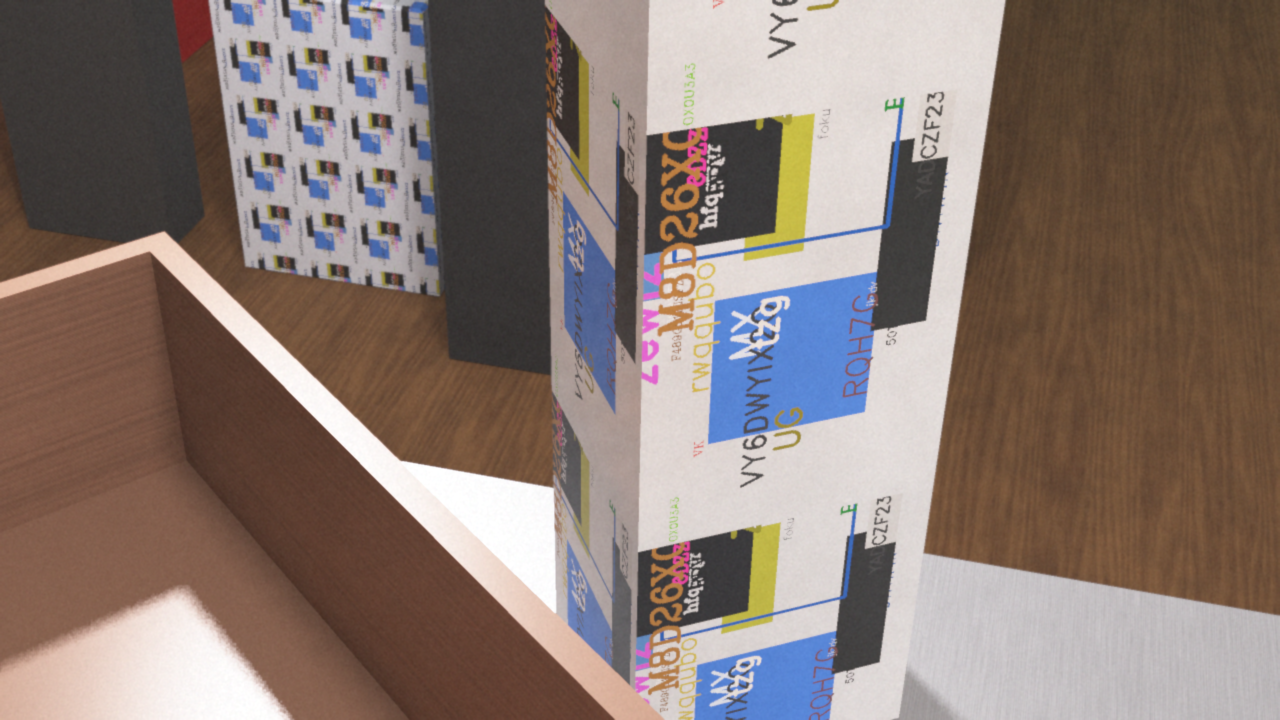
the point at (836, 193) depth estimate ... 31.9 centimeters.
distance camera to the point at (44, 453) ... 46.1 centimeters.
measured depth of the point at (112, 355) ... 46.0 centimeters.
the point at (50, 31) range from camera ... 223.7 centimeters.
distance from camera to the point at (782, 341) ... 33.5 centimeters.
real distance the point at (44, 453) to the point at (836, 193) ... 25.4 centimeters.
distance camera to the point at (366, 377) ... 214.5 centimeters.
